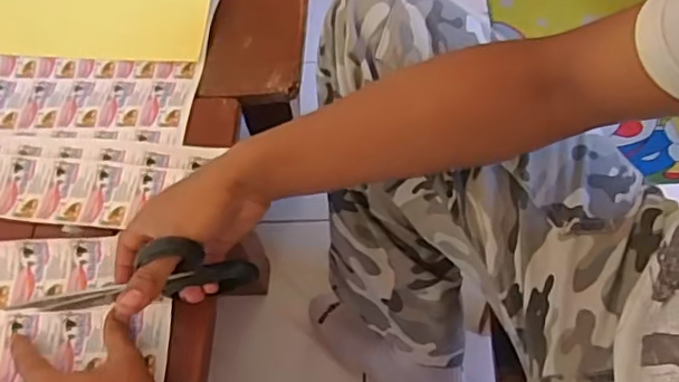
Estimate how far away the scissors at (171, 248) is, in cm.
51.5
